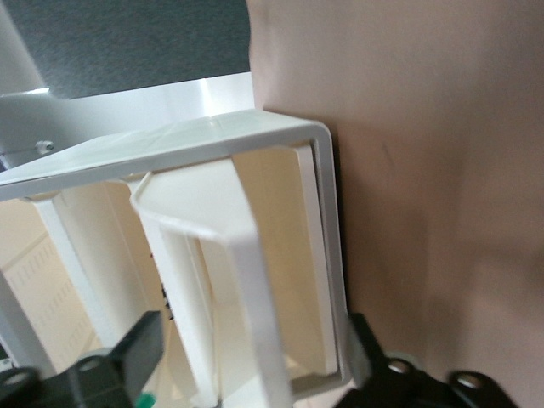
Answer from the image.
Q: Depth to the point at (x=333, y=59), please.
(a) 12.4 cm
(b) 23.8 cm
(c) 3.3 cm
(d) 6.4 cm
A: (b) 23.8 cm
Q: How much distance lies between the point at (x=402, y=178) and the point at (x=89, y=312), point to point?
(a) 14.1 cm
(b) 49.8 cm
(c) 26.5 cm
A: (c) 26.5 cm
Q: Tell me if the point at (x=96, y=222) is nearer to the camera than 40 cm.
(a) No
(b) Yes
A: (b) Yes
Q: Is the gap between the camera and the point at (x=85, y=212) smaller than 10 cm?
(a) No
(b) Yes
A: (a) No
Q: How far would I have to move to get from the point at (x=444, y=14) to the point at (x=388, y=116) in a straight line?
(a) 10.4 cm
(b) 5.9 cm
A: (b) 5.9 cm
